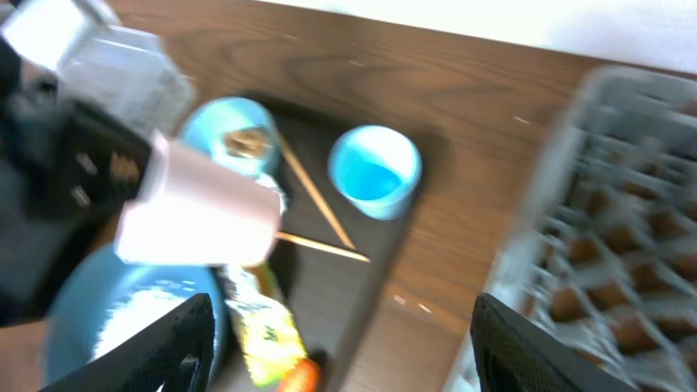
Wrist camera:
true distance point (308, 109) to point (486, 108) ... 21.8 cm.
point (486, 108) depth from viewpoint ... 41.2 cm.
real distance point (393, 246) to point (204, 308) ... 30.4 cm.
farther item, point (204, 308) vs point (308, 109) ... Point (308, 109).
